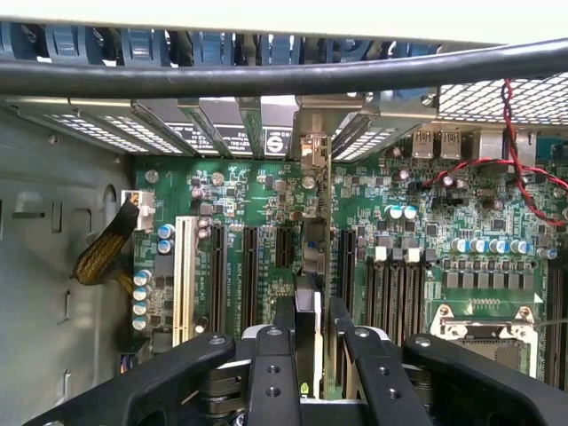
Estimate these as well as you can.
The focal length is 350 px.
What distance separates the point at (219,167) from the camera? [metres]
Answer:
0.226
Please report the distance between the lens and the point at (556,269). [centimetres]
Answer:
23.1
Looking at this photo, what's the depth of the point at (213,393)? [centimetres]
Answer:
9.6
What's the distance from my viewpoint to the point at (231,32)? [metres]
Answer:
0.074
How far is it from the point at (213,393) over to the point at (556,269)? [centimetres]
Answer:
24.3
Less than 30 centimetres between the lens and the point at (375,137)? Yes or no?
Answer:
yes
